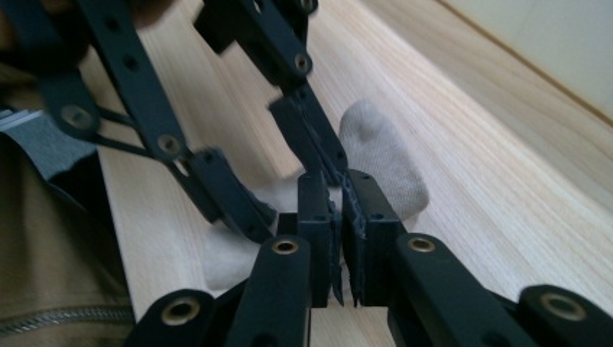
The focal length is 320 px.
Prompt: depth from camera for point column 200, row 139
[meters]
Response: 0.180 meters.

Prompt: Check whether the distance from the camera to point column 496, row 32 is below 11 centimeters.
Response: No.

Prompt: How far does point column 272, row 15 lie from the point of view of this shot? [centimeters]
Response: 10.6 centimeters.

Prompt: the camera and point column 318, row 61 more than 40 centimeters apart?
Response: No.

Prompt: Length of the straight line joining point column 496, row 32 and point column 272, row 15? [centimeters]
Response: 15.5 centimeters.

